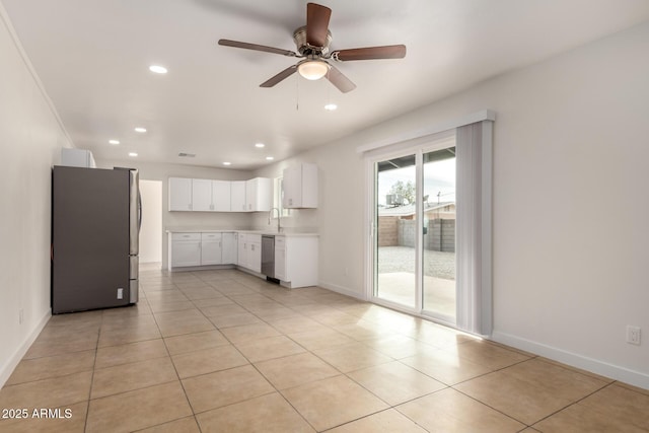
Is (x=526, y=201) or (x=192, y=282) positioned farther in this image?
(x=192, y=282)

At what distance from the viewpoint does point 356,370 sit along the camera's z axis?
2.69 m

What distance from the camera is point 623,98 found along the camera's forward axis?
2570 mm

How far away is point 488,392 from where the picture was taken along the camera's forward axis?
2.35 metres

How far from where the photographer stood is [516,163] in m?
3.21

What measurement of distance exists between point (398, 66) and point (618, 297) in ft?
8.35

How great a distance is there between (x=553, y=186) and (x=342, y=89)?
6.46 ft

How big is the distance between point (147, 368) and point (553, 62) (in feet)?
13.7

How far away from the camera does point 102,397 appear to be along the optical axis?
225 cm

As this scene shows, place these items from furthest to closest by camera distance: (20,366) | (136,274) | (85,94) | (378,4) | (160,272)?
(160,272) > (136,274) > (85,94) > (20,366) > (378,4)

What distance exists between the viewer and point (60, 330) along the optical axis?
3641mm

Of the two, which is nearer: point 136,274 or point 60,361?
point 60,361

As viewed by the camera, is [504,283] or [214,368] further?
[504,283]

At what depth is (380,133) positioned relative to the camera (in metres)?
4.91

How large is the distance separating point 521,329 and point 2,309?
413 centimetres

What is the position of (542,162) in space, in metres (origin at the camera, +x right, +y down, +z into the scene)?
(1.90, -0.47, 3.03)

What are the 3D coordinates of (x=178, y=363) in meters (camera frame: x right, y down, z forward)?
(-1.18, 1.19, 2.80)

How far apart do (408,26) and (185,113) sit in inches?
123

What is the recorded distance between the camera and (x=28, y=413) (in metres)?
2.07

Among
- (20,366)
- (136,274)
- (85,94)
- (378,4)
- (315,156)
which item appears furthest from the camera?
(315,156)

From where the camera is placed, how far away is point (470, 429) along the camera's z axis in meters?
1.93

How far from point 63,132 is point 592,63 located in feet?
21.4

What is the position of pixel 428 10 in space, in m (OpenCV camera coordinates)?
(0.70, -1.38, 2.33)
